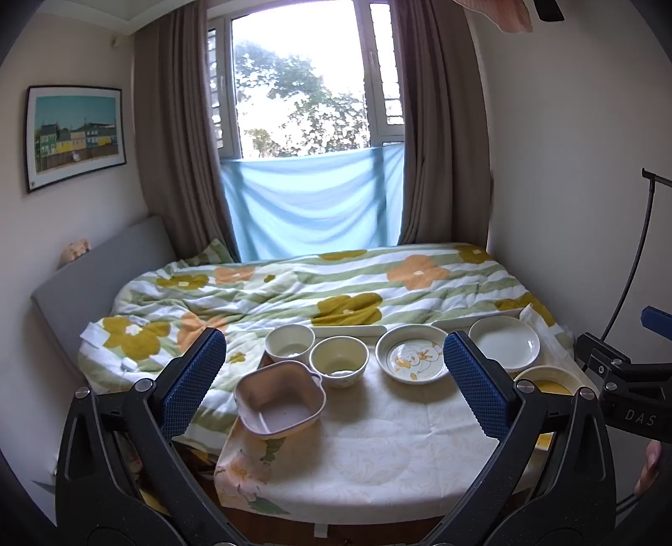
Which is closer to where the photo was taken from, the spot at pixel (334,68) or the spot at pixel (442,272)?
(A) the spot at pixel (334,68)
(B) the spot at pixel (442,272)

B

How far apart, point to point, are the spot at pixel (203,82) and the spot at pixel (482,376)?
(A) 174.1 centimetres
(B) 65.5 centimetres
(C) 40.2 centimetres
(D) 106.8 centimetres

A

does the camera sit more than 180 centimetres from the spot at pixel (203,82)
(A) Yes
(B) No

B

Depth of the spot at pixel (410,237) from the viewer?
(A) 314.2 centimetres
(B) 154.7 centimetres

B

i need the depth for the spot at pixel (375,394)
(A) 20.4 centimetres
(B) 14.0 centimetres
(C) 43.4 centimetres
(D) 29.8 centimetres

C

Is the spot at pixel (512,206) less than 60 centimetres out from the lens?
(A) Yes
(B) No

B

